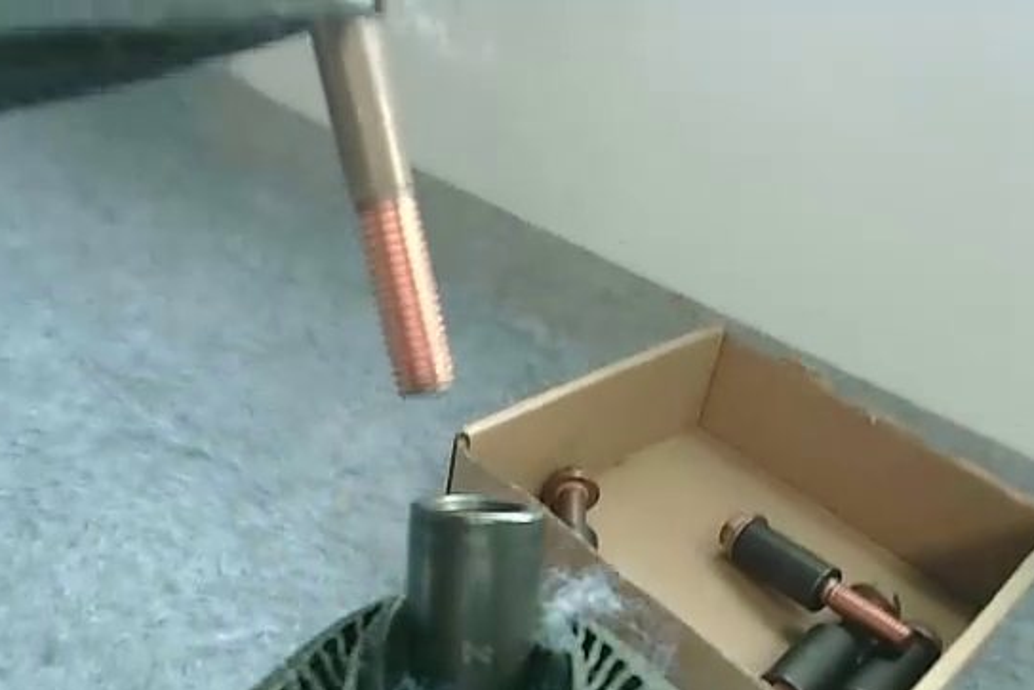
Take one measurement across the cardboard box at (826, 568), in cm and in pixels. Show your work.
Actual span ≈ 15.6 cm
Endpoints: (615, 364), (948, 686)
Apparent span = √((948 − 615)² + (686 − 364)²) = 463 px
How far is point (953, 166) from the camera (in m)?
0.39
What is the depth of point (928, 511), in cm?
32.6
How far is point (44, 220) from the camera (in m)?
0.45
